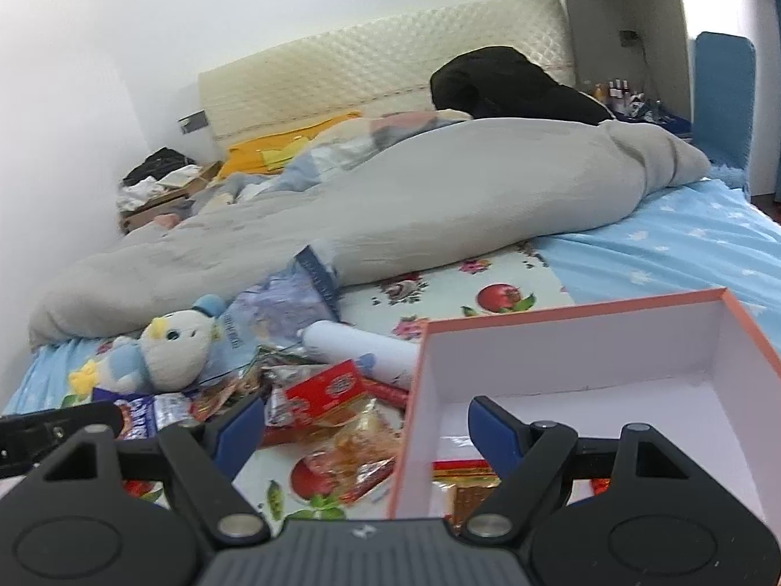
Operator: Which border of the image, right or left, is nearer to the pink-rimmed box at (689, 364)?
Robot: right
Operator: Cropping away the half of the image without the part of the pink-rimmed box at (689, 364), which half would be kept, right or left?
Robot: right
